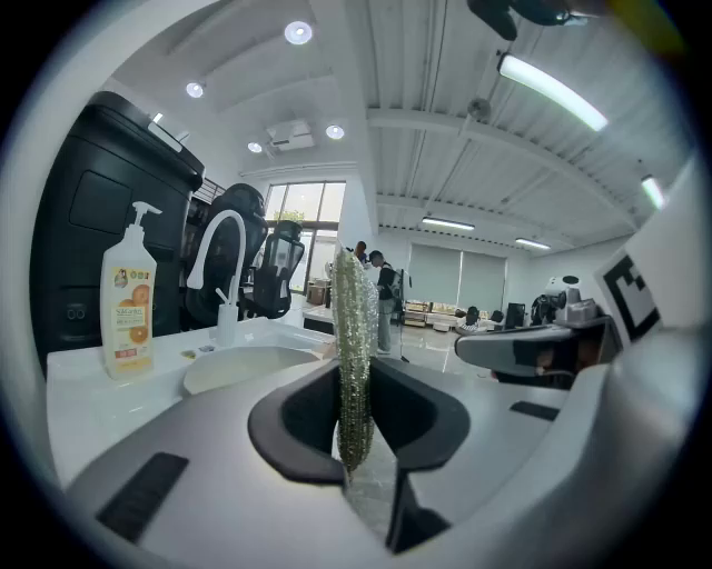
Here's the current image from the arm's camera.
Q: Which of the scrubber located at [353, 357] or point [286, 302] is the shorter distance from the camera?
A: It looks like the scrubber located at [353, 357] is nearer.
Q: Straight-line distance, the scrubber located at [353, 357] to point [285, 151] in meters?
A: About 6.32 metres apart.
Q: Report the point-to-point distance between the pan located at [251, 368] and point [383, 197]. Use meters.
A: Roughly 3.68 metres.
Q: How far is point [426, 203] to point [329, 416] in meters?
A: They're about 3.84 metres apart.
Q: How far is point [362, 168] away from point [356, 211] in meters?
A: ~2.83 metres
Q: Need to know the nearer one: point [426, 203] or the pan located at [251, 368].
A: The pan located at [251, 368].
